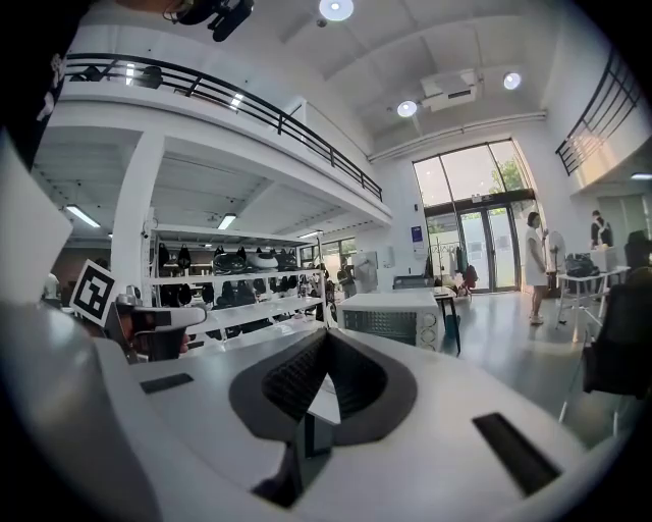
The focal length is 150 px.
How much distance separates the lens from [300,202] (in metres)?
3.29

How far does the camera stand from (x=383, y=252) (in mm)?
4767

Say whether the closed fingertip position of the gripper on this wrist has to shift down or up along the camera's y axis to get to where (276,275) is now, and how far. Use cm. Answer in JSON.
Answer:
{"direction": "down", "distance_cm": 16.8}

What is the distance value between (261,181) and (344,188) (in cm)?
151.9

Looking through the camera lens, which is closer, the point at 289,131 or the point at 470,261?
the point at 289,131

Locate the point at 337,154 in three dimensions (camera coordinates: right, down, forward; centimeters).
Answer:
(18.4, -230.4, 310.6)

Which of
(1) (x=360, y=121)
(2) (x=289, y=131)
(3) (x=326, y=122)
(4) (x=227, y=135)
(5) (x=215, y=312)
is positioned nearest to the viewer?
(4) (x=227, y=135)

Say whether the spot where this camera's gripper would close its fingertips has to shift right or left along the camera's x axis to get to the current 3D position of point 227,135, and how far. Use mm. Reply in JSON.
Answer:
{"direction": "left", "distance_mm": 1078}

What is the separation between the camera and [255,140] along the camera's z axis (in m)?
1.45

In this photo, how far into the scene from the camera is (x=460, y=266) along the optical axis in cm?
322.8

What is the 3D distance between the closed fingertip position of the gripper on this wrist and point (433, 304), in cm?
55.6

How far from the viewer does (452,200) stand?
3646 mm

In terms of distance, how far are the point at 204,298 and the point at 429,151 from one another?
6585mm

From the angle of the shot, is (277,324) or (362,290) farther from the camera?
(362,290)

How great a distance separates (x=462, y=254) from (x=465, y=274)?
0.55 m

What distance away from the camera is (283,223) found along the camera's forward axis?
4575mm

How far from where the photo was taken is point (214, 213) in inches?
109.54

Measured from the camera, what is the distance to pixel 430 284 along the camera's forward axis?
12.177ft

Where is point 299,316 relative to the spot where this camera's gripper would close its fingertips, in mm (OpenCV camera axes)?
(-512, 971, 2384)

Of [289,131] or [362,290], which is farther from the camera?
[362,290]

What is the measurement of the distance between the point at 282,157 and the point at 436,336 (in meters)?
2.27

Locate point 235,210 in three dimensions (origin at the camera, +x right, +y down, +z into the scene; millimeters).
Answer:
(-2081, -1019, 3038)

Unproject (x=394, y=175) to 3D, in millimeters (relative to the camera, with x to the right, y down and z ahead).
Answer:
(2218, -2741, 4664)

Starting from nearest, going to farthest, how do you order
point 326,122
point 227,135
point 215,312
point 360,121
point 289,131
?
point 227,135, point 215,312, point 289,131, point 326,122, point 360,121

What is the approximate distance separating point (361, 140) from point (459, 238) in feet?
14.15

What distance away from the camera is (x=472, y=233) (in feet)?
10.96

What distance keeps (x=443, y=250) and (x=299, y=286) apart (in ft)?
13.08
